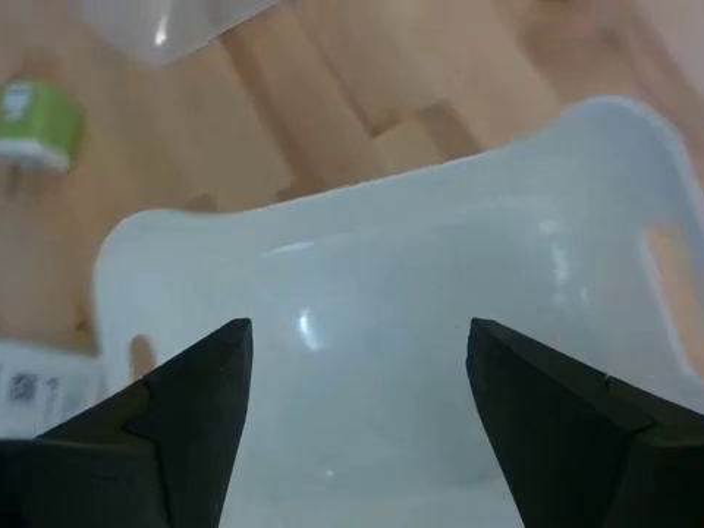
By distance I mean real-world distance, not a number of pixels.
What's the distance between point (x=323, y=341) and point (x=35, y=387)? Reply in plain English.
From point (x=323, y=341) to point (x=35, y=387) it is 14.3cm.
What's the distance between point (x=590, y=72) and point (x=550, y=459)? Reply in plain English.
From point (x=590, y=72) to point (x=550, y=459) it is 22.4cm.
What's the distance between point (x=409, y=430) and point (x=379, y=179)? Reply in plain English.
From point (x=409, y=430) to point (x=379, y=179) it is 11.8cm.
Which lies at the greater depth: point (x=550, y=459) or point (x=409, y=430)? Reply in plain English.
Ranking point (x=550, y=459) and point (x=409, y=430) by depth, the farther comes out as point (x=409, y=430).
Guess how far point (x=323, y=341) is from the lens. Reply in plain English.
The distance from the camera to point (x=323, y=341) is 23.0cm.
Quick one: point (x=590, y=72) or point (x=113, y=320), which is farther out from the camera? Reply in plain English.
Of point (x=113, y=320) and point (x=590, y=72), the more remote from the camera is point (x=590, y=72).
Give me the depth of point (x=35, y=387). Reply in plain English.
From where the picture was taken, point (x=35, y=387) is about 22.4cm away.
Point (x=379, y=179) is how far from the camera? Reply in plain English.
The range from the camera to point (x=379, y=179) is 23.1cm.
